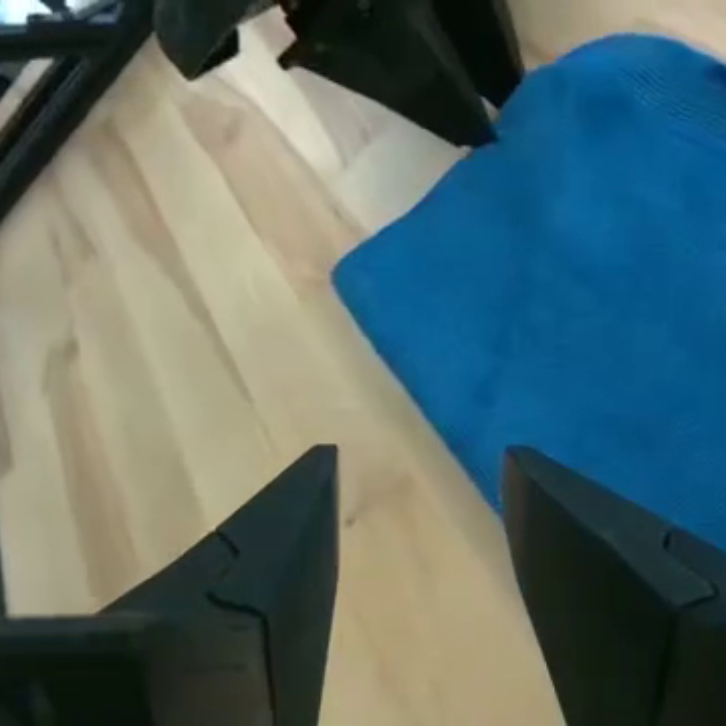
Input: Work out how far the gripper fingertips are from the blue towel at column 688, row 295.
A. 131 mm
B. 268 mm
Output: A
